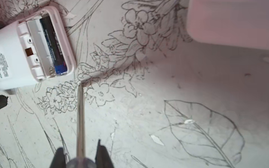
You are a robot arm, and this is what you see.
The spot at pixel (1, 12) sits 0.155 metres from the camera.
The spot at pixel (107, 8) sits 0.123 metres from the camera.
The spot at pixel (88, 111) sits 0.161 metres from the camera.
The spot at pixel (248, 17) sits 0.105 metres from the camera.
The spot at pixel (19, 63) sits 0.145 metres from the camera.
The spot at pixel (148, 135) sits 0.149 metres from the camera.
